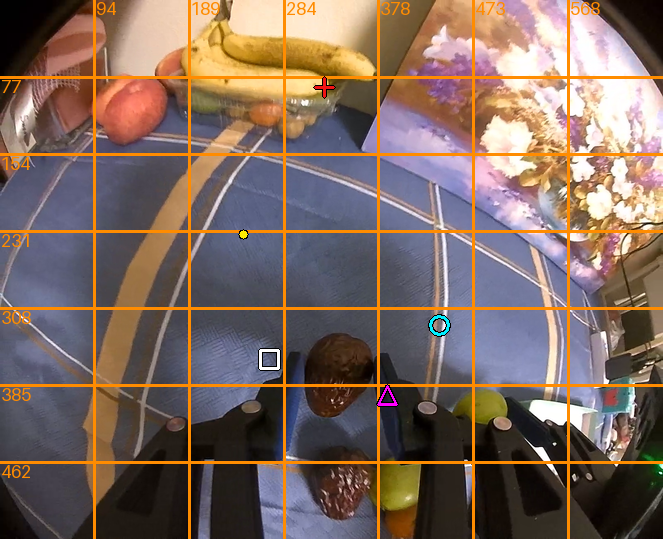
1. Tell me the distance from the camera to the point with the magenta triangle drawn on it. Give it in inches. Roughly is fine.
3 inches
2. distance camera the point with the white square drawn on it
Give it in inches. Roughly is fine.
6 inches
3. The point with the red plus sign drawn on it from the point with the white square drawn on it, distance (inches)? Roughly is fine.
10 inches
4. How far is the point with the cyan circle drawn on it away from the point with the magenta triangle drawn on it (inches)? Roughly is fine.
5 inches
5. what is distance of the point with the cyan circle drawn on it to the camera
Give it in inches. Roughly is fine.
8 inches
